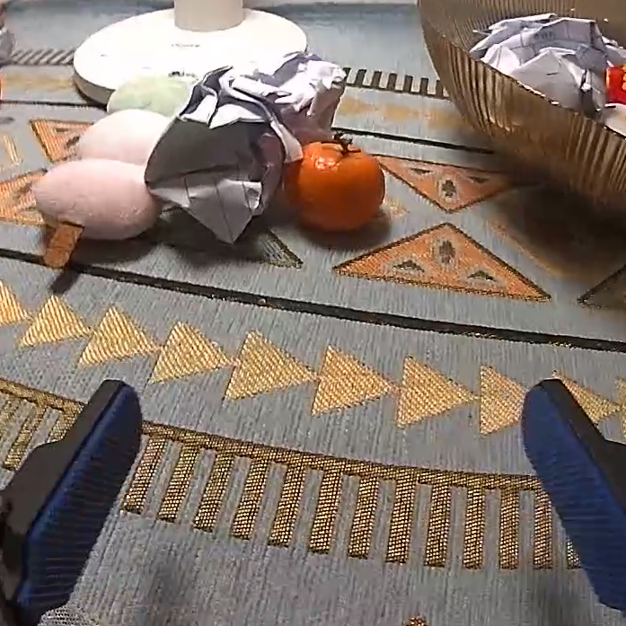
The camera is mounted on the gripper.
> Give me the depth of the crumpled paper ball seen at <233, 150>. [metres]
~0.207 m
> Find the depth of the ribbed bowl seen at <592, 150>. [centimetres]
~17.7 cm
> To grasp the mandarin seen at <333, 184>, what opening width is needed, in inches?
~1.6 in
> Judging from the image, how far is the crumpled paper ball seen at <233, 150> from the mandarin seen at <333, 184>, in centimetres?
~4.1 cm
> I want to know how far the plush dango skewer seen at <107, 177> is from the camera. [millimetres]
~206 mm
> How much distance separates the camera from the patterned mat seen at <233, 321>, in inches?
~7.5 in
